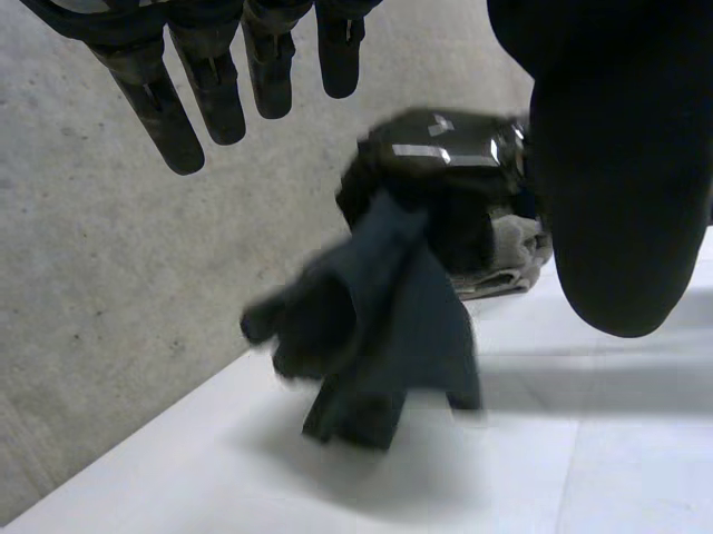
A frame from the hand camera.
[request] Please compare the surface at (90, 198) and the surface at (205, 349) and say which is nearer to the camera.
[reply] the surface at (90, 198)
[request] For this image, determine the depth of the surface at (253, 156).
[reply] 0.812 m
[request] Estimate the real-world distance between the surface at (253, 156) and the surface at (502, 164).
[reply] 0.628 m
